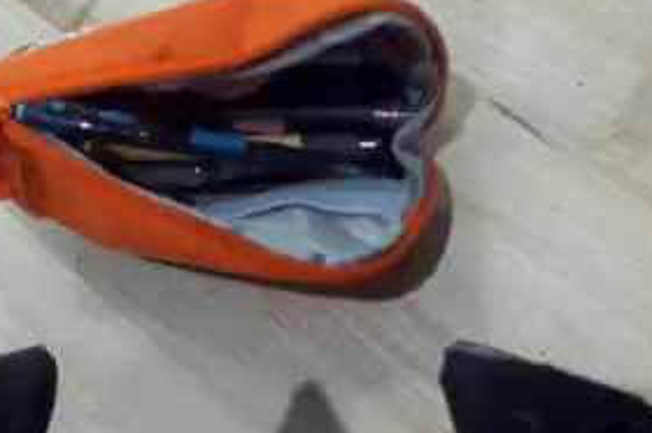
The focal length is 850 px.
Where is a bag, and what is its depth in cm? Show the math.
Location: (203, 131)
Edge pixels: (181, 263), (194, 0)
Apparent size = sqrt((194 - 181)^2 + (263 - 0)^2) = 263 px
Actual size ≈ 10.5 cm
Distance from the camera = focal length * actual size / apparent size = 850 * 10.5 / 263 = 33.9 cm
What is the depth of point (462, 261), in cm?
37.3
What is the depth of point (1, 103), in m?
0.345
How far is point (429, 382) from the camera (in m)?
0.373
